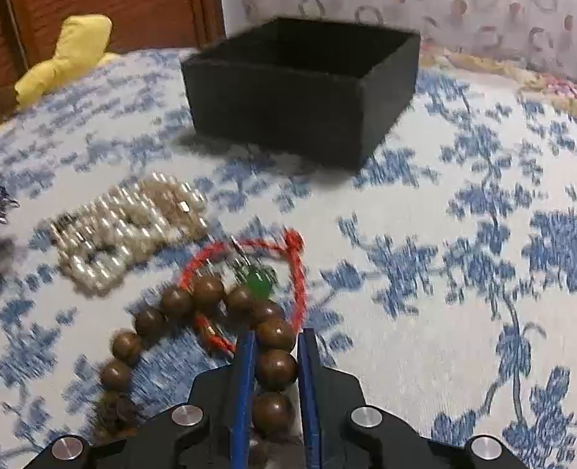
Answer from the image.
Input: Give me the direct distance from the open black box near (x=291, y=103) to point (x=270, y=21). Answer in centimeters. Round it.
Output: 14
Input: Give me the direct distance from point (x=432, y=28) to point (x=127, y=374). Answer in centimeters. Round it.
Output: 215
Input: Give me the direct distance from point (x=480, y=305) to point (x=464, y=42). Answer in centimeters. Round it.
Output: 207
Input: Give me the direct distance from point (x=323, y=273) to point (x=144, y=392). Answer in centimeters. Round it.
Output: 9
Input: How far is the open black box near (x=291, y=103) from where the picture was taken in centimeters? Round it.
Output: 21
